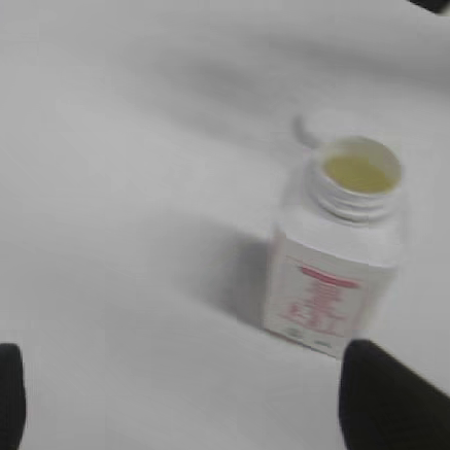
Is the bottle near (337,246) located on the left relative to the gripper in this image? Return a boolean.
false

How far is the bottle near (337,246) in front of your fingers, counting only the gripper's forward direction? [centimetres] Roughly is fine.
It's 11 centimetres.

